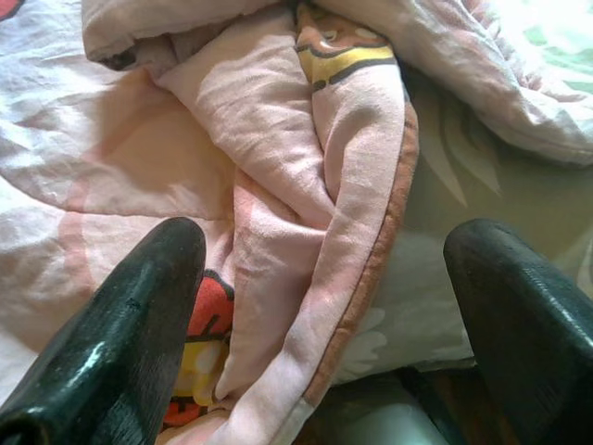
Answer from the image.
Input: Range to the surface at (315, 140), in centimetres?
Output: 16.2 centimetres.
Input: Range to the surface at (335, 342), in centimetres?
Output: 13.7 centimetres.
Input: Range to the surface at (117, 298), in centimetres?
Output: 6.3 centimetres.
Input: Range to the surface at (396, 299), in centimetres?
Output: 19.8 centimetres.
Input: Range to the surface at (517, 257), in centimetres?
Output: 7.5 centimetres.
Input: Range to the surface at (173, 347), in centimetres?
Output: 7.8 centimetres.
